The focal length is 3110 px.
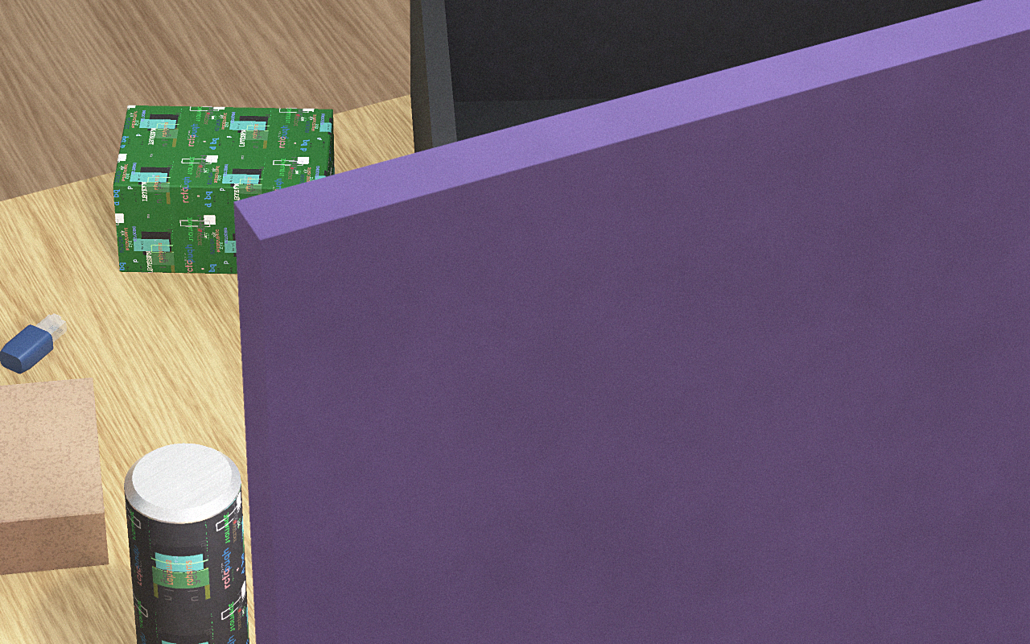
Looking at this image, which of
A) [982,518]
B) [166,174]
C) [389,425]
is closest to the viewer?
[389,425]

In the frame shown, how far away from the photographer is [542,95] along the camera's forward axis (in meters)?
1.877

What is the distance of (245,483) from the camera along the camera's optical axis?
161.1 cm

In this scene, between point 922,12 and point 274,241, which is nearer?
point 274,241

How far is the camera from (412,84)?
6.045 feet

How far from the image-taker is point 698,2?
184.2 cm

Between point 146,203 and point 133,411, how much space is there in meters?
0.129

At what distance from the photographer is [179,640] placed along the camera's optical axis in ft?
4.733

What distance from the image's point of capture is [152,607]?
143.6cm

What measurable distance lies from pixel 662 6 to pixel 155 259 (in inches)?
13.44

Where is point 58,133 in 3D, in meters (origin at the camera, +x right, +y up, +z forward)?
(-0.449, 0.185, 3.061)

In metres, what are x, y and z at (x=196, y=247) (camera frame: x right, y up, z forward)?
(-0.177, 0.041, 1.734)

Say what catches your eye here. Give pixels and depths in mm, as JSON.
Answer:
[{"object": "plug", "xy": [32, 344], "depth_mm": 1675}]

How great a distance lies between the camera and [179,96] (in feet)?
10.216

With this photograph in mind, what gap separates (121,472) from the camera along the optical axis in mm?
1615

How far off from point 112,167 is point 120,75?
0.157 m

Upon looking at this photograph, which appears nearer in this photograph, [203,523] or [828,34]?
[203,523]

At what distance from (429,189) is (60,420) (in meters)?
0.725
